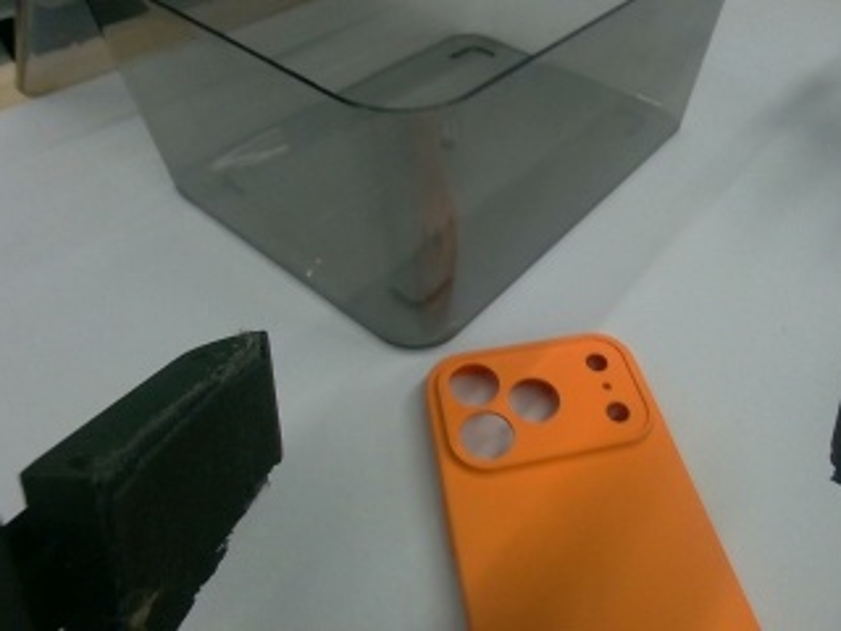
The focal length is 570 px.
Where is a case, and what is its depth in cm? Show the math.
Pixel: (576, 506)
Edge pixels: (449, 520), (689, 477)
Apparent span = sqrt((689 - 449)^2 + (520 - 477)^2) = 244 px
Physical span ≈ 7.3 cm
Distance from the camera = focal length * physical span / apparent span = 570 * 7.3 / 244 = 17.1 cm
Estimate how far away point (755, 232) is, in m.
0.265
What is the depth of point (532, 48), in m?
0.357
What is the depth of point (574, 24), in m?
0.329
